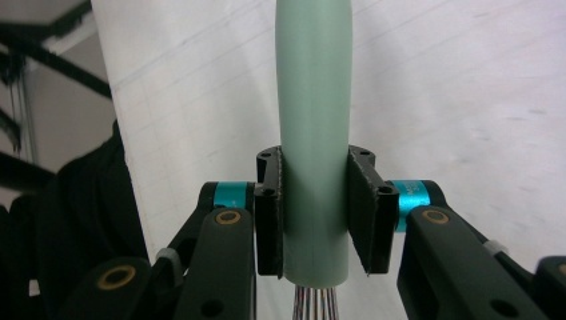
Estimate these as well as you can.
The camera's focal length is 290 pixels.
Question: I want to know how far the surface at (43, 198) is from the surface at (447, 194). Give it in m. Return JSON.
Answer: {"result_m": 0.392}

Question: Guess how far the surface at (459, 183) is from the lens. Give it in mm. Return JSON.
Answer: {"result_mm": 133}

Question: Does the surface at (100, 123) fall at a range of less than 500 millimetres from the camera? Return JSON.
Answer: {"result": false}

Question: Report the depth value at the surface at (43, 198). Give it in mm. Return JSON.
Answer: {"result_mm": 320}

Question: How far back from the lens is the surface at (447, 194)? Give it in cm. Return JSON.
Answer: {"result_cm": 13.4}

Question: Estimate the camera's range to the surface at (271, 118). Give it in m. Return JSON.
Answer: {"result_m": 0.167}

